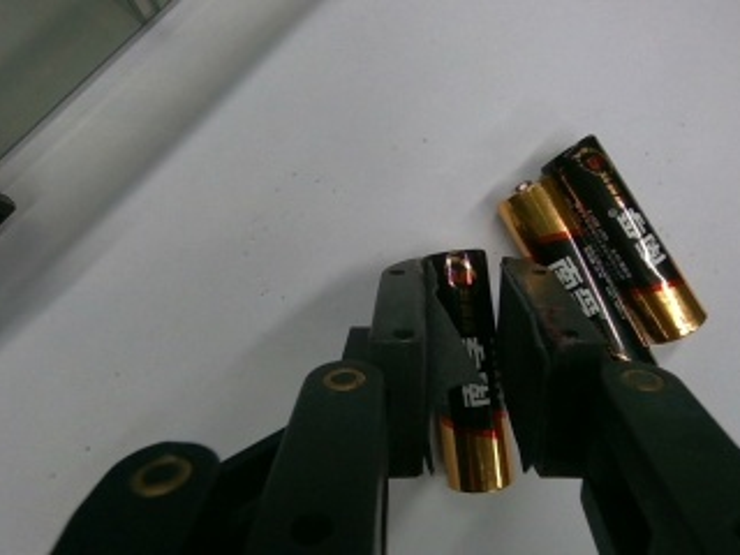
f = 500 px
Measured from the camera, the surface at (461,260) is 3.7 inches away.
Looking at the surface at (734,301) and the surface at (551,361), what sits nearer the lens is the surface at (551,361).
The z-distance from the camera to the surface at (267,526) is 1.9 inches.
